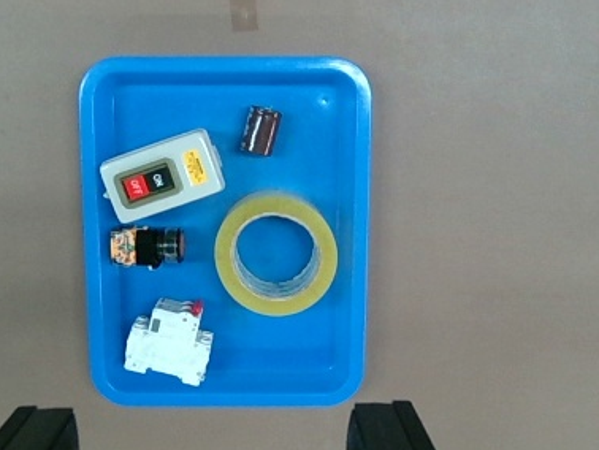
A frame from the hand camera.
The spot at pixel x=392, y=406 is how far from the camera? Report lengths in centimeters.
18.4 centimeters
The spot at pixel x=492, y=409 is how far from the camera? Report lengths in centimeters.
65.6 centimeters
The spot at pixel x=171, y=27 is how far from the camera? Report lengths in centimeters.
55.7 centimeters
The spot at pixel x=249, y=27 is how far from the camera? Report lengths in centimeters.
56.3 centimeters
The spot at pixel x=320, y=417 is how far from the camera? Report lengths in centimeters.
64.4 centimeters
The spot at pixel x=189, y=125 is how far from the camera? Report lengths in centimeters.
57.5 centimeters
